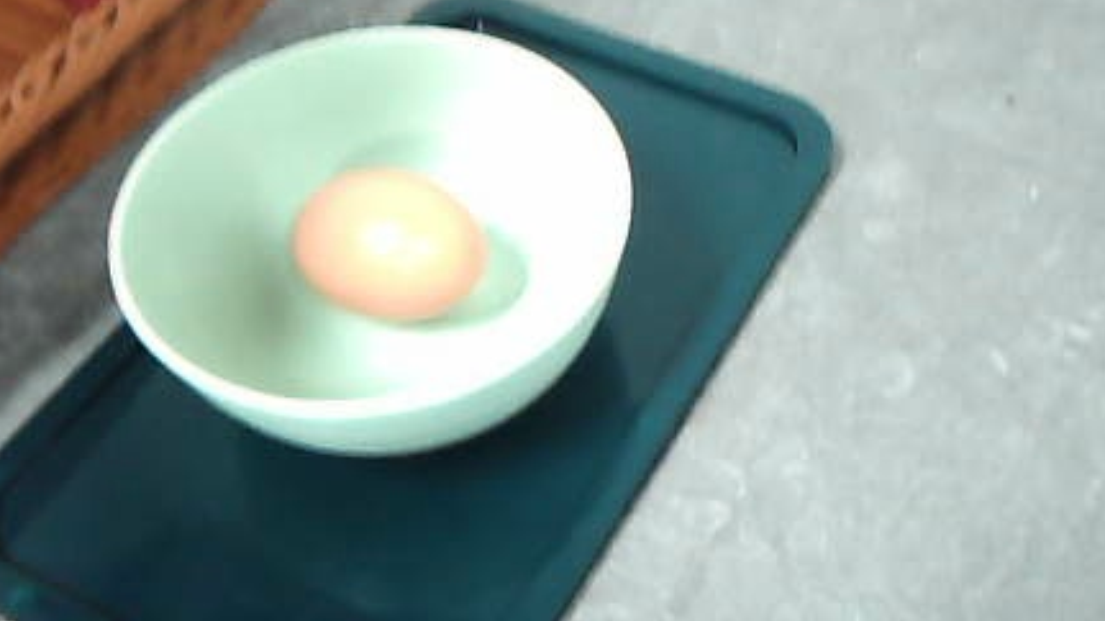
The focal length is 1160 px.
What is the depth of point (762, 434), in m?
0.34
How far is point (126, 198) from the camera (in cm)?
30.1
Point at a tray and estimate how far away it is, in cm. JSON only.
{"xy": [242, 573], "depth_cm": 31.2}
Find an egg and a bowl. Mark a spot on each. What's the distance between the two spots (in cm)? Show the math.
Egg: at (383, 239), depth ≈ 32.1 cm
Bowl: at (465, 109), depth ≈ 34.0 cm
Offset in the image plane ≈ 4.6 cm
Depth offset = 34.0 − 32.1 = 1.9 cm
Distance = √(offset in the image plane² + depth offset²) = √(4.6² + 1.9²) = 5.0 cm
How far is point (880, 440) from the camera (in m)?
0.33
